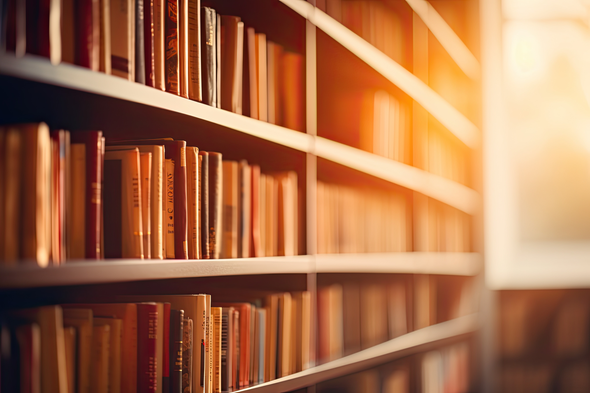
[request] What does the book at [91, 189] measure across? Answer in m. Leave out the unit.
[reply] 0.03
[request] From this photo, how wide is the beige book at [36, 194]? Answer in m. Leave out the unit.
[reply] 0.05
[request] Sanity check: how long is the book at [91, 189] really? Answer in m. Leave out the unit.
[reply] 0.22
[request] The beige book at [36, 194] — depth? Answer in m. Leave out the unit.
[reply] 1.31
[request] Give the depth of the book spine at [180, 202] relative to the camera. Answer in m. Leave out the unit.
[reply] 1.60
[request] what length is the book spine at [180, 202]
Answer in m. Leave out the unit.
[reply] 0.23
